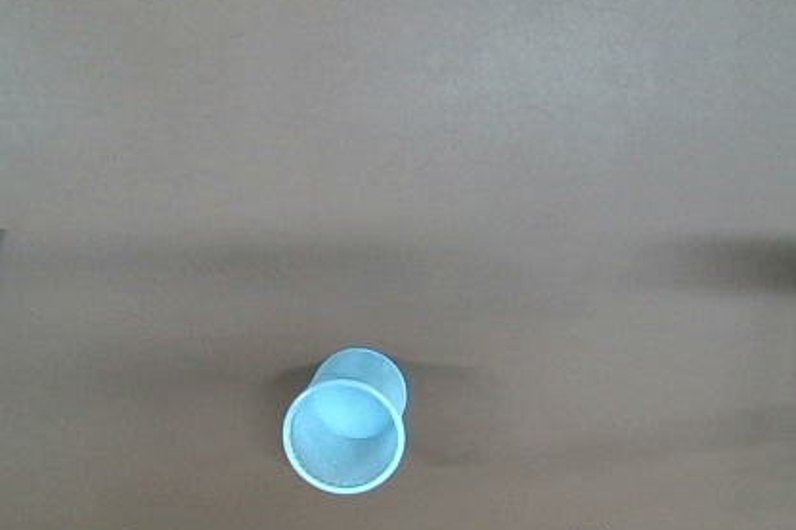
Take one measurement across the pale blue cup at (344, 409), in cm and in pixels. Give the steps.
Actual span ≈ 11.7 cm
Endpoints: (341, 494), (347, 351)
Apparent span = √((347 − 341)² + (494 − 351)²) = 143 px
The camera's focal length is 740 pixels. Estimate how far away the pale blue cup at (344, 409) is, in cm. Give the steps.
Depth = focal length × actual span ÷ apparent span = 740 × 11.7 ÷ 143 = 60.5 cm
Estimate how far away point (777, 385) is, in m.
0.621
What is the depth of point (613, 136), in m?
0.589
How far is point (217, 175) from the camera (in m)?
0.608
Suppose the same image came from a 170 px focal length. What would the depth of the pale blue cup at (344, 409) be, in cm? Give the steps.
Depth = focal length × actual span ÷ apparent span = 170 × 11.7 ÷ 143 = 13.9 cm
